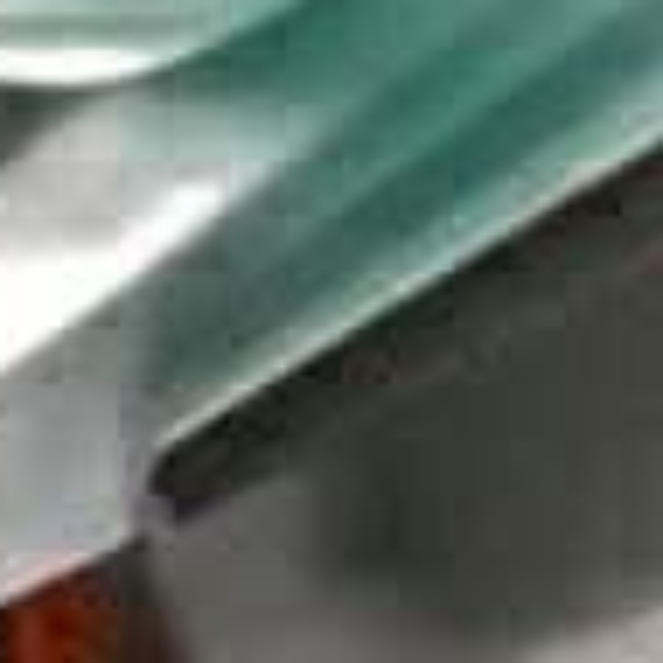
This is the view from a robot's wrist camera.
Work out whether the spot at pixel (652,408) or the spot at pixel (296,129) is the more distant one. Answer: The spot at pixel (652,408) lies farther out.
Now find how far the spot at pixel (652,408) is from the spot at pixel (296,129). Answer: It's about 7.8 cm.
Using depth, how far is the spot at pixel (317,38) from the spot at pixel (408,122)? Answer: Just about 1.3 cm.
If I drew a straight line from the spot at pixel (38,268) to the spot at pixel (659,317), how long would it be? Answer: approx 8.6 cm
